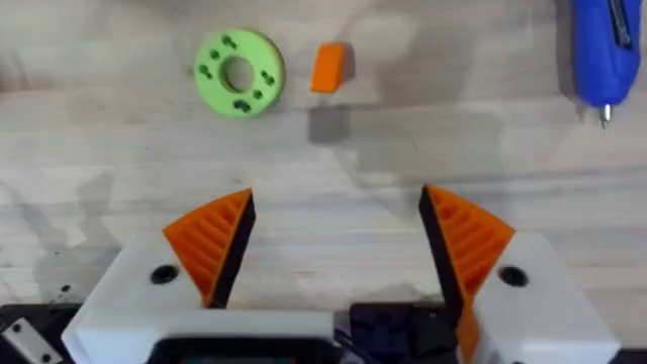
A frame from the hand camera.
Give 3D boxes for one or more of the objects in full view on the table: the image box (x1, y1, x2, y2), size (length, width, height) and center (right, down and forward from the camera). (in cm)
1. orange block: [311, 43, 345, 93], [3.8, 2.4, 9.2], [0.8, -10.5, 33.3] cm
2. green ring: [194, 28, 285, 117], [8.9, 8.4, 2.4], [-8.4, -11.1, 37.9] cm

